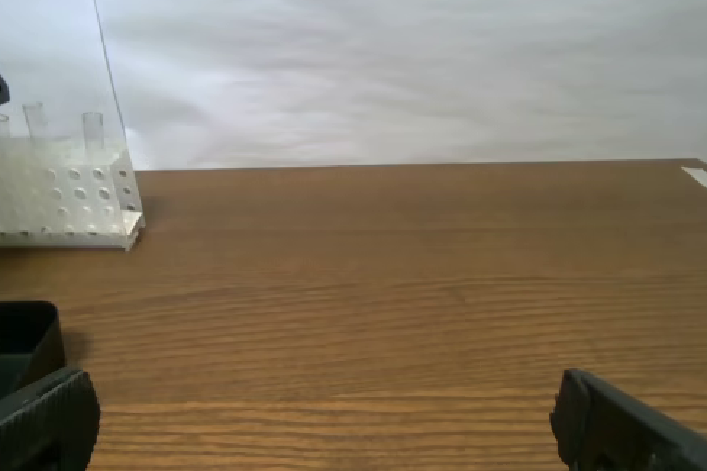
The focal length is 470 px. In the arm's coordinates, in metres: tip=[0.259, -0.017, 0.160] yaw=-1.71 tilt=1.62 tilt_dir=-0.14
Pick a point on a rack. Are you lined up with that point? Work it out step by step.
Rack: pixel (29, 197)
Going straight down, the gripper lands: below the picture
Gap right in the picture: about -0.292 m
Gap up in the picture: about 0.306 m
Picture right, in the arm's axes = (cos(yaw), sin(yaw)) = (cos(-1.71), sin(-1.71)) = (-0.139, -0.990)
Picture up, in the arm's axes = (-sin(yaw), cos(yaw)) = (0.990, -0.139)
Move = gap right * picture right + gap up * picture up = -0.292 * (-0.139, -0.990) + 0.306 * (0.990, -0.139) = (0.344, 0.247) m
Target = tip + move = (0.259, -0.017) + (0.344, 0.247) = (0.603, 0.230) m
Length of the move = sqrt(0.344^2 + 0.247^2) = 0.423 m
Lined up (within 0.02 m)? 0.423 >= 0.02, so no
